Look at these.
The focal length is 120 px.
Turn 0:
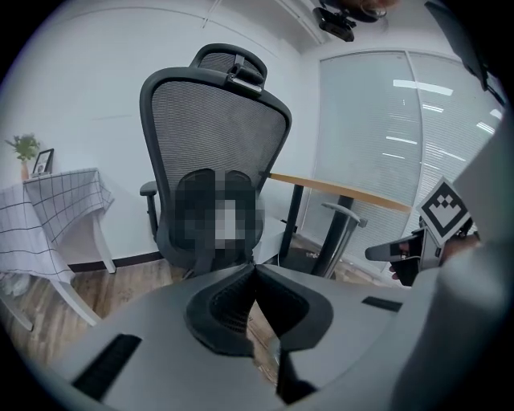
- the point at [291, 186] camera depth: 1.444 metres
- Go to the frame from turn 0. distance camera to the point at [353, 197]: 0.304 metres
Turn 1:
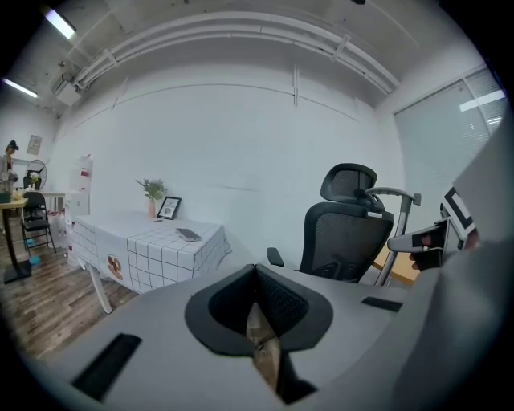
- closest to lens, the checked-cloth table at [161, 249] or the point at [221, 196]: the checked-cloth table at [161, 249]
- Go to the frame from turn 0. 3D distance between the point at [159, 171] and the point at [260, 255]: 0.845 metres
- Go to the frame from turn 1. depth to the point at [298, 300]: 0.058 metres
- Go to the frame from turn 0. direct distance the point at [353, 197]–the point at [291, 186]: 1.169 metres
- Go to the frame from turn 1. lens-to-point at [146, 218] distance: 0.709 metres
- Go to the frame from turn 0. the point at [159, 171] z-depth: 0.286 metres
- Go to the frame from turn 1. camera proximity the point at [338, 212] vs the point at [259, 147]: the point at [338, 212]
